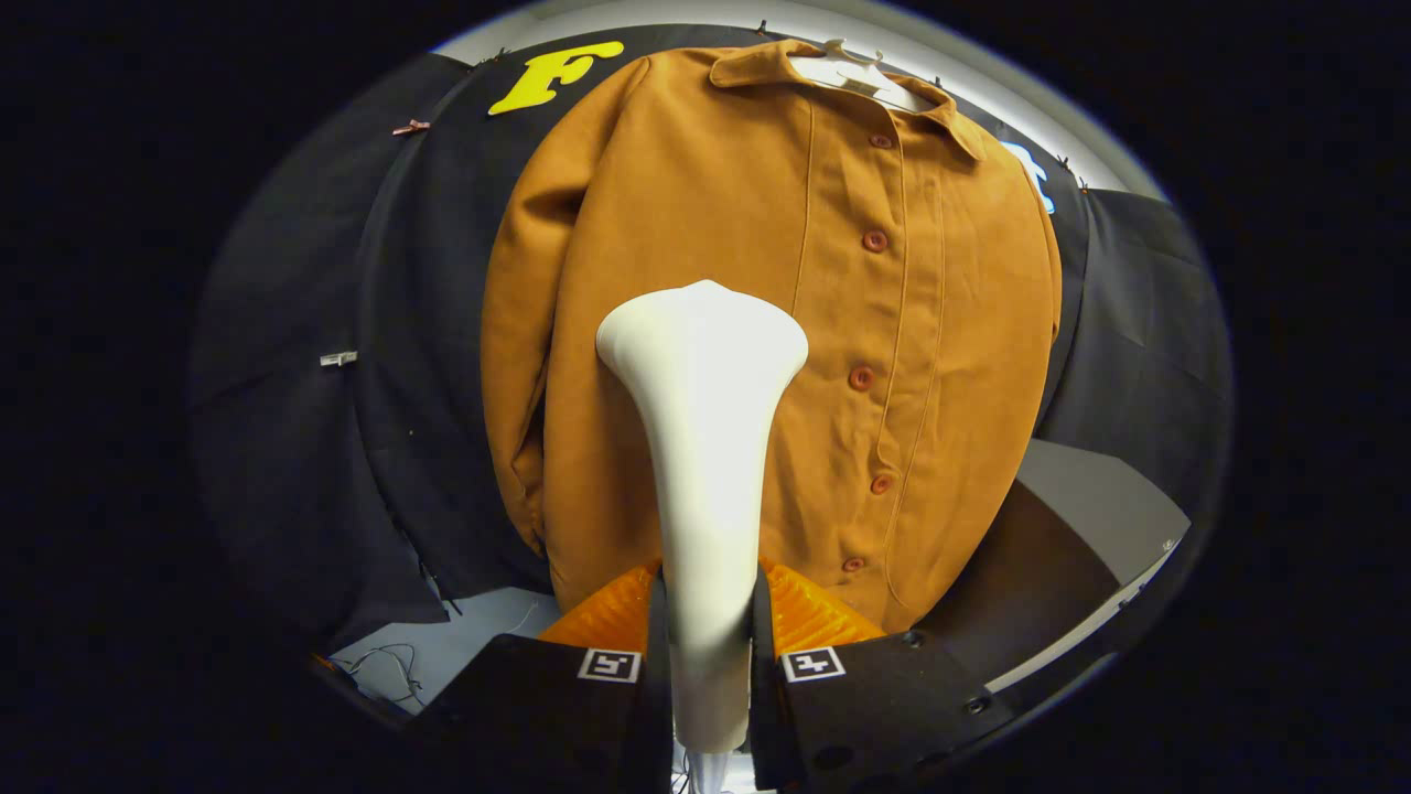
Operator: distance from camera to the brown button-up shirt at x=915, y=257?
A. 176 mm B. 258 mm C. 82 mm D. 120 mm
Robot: A.
